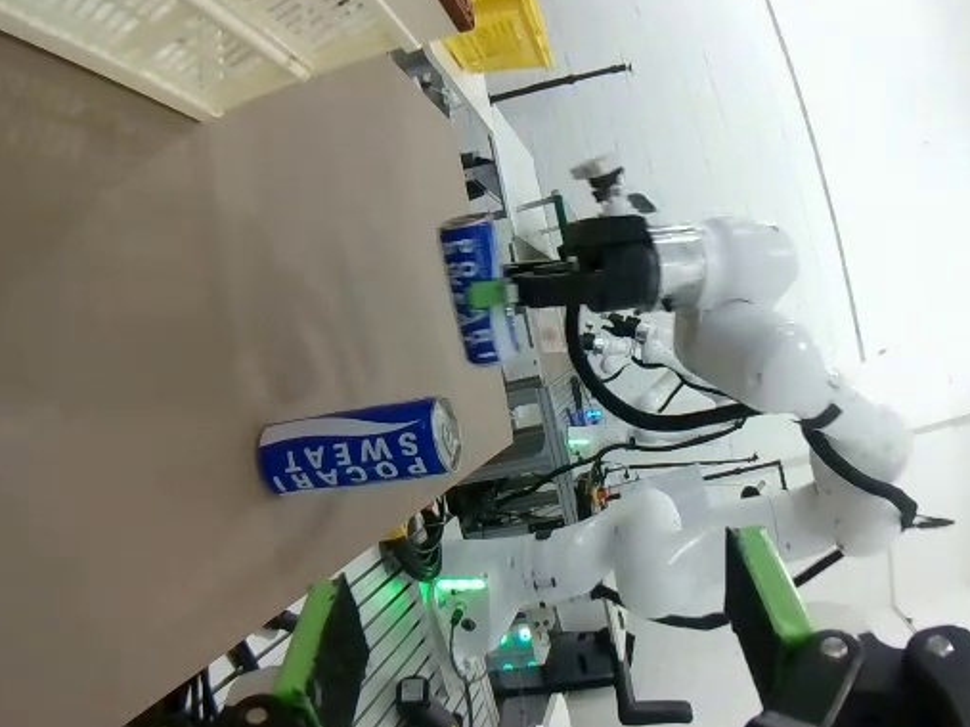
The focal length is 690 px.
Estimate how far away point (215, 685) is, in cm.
52.0
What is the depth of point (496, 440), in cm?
109.9
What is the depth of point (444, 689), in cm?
99.1
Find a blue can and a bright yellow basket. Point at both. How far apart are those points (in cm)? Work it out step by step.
Blue can: pixel (389, 442), depth ≈ 43.0 cm
Bright yellow basket: pixel (507, 37), depth ≈ 128.8 cm
Offset across the image ≈ 69.0 cm
Depth offset = 128.8 - 43.0 = 85.8 cm
Distance = √(offset across the image² + depth offset²) = √(69.0² + 85.8²) = 110.1 cm
